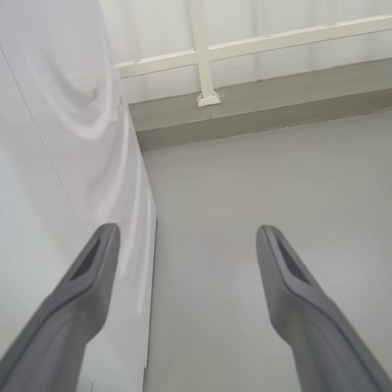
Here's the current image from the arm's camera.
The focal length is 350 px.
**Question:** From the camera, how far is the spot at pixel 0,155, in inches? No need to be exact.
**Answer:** 10 in.

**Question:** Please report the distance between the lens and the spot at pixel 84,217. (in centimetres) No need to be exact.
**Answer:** 37 cm.

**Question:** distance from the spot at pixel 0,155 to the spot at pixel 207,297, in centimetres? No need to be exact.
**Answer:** 47 cm.

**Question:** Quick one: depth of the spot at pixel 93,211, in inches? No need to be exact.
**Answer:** 16 in.

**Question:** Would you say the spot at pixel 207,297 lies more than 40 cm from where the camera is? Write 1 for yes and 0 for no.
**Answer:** 1

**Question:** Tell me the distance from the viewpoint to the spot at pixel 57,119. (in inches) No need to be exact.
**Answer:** 13 in.

